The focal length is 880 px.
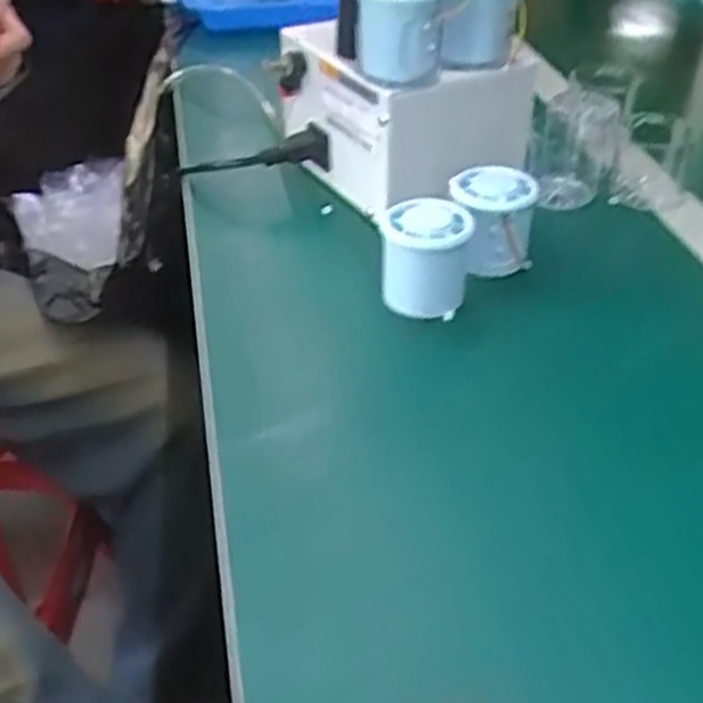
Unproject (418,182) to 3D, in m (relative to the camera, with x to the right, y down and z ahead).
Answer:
(0.050, -0.126, 0.655)

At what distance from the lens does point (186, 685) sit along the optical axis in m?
0.997

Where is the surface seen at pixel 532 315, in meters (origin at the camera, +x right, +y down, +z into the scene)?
(0.118, -0.024, 0.569)

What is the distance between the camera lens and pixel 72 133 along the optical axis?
1150mm

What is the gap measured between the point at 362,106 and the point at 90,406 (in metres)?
0.456

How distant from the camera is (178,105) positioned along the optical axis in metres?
0.876

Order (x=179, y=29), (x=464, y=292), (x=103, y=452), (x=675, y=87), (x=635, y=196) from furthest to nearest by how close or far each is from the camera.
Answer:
(x=675, y=87) > (x=179, y=29) > (x=103, y=452) > (x=635, y=196) > (x=464, y=292)

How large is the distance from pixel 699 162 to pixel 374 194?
35.95 inches

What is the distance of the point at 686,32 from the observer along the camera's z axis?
148.4 cm

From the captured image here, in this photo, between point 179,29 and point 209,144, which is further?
point 179,29

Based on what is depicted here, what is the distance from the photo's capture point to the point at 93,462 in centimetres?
89.8

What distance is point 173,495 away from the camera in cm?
90.9

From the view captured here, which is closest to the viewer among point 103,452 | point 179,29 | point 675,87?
point 103,452

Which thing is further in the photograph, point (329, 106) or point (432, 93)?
point (329, 106)

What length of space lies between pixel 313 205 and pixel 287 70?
11.3 centimetres

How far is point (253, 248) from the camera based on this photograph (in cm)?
64.6

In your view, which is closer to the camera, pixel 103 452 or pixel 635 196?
pixel 635 196

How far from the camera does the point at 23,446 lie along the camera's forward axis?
0.891 m

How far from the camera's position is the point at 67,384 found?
2.917 ft

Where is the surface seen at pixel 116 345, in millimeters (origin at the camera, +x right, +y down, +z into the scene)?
(-237, -6, 893)

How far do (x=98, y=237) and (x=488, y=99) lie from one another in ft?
1.812

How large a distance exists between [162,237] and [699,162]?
0.917m

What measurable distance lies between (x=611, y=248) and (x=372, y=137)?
19.2cm
